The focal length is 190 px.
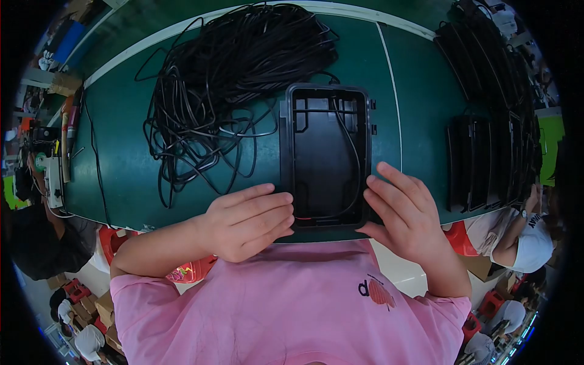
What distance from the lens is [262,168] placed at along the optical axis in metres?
0.264

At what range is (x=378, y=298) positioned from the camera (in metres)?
0.167

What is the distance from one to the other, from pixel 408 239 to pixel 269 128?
23.1cm

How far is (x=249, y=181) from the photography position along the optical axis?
268mm

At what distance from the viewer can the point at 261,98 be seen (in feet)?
0.830

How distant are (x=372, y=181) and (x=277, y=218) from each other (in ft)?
0.381

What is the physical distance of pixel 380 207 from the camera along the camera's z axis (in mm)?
189

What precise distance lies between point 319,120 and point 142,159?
0.311 m

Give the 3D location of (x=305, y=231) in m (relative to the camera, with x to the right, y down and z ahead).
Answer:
(0.025, 0.061, 0.230)

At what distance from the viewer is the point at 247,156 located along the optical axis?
0.864 ft

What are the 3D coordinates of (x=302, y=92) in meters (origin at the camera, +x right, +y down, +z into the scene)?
(0.021, -0.117, 0.220)

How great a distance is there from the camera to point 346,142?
0.775ft

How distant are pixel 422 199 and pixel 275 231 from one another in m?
0.172

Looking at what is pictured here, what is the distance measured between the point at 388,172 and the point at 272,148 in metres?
0.158

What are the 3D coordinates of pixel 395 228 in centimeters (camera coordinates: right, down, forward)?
(12.1, 5.0, 17.6)

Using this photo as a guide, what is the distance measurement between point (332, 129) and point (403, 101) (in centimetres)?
15.5

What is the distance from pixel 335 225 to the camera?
8.94 inches

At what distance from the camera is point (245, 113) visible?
0.257 m
